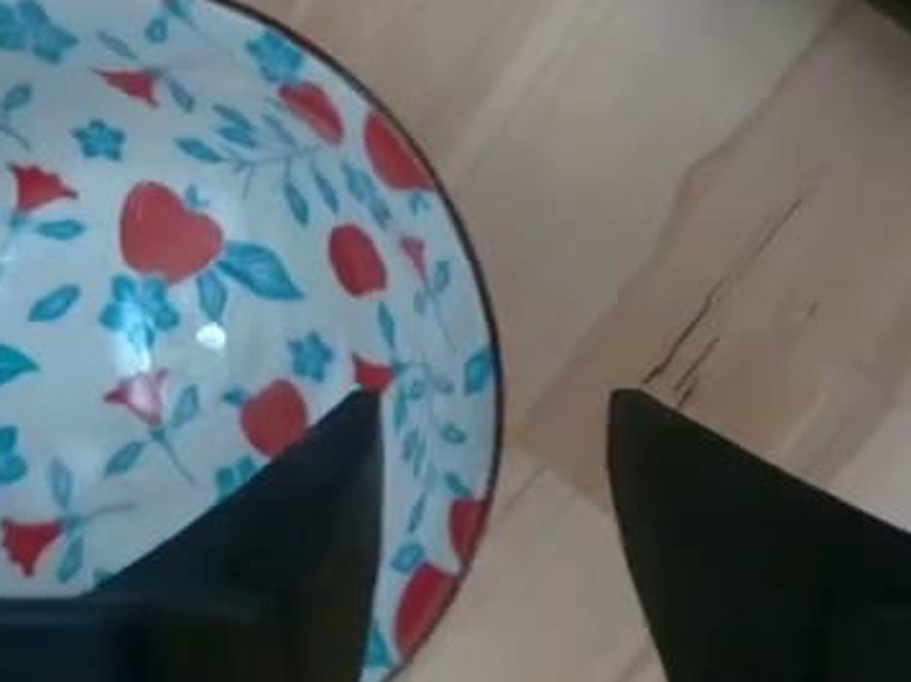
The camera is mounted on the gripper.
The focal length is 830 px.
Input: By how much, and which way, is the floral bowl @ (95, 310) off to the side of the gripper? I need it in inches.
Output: Left by 2.9 in.
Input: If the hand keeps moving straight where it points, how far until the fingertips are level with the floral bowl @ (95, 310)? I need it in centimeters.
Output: Approximately 5.3 cm.
